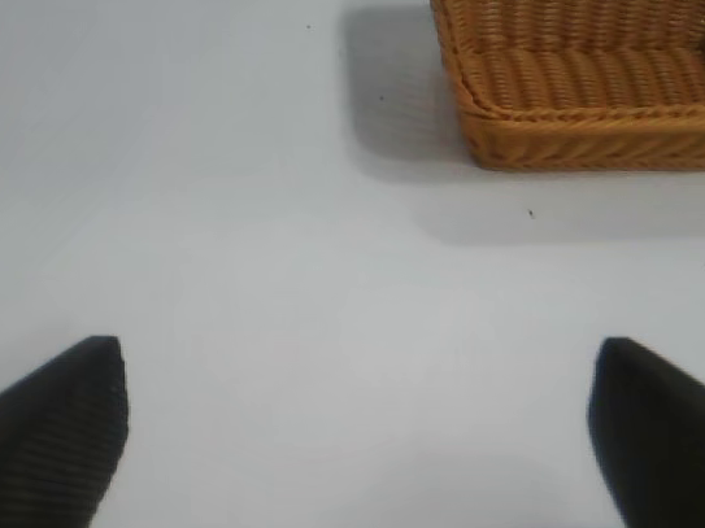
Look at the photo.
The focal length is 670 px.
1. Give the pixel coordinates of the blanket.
I'd need a view that shows the blanket, and this one doesn't.
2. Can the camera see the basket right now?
yes
